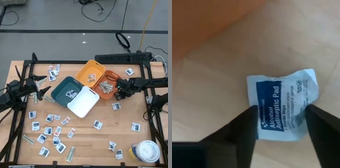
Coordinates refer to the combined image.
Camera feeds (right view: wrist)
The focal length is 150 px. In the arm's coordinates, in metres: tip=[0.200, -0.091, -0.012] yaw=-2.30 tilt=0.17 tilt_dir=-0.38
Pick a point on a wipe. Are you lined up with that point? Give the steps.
Wipe: pixel (283, 111)
Going straight down, the gripper lands at: (280, 110)
Offset right in the picture ≈ 0.001 m
Offset up in the picture ≈ 0.005 m
Picture right, in the arm's axes = (cos(yaw), sin(yaw)) = (cos(-2.30), sin(-2.30)) = (-0.666, -0.746)
Picture up, in the arm's axes = (-sin(yaw), cos(yaw)) = (0.746, -0.666)
Move = offset right × picture right + offset up × picture up = 0.001 × (-0.666, -0.746) + 0.005 × (0.746, -0.666) = (0.003, -0.004) m
Goal = tip + move = (0.200, -0.091) + (0.003, -0.004) = (0.203, -0.095) m
Length of the move = √(0.003² + (-0.004)²) = 0.005 m
Lined up (within 0.02 m)? 0.005 < 0.02, so yes
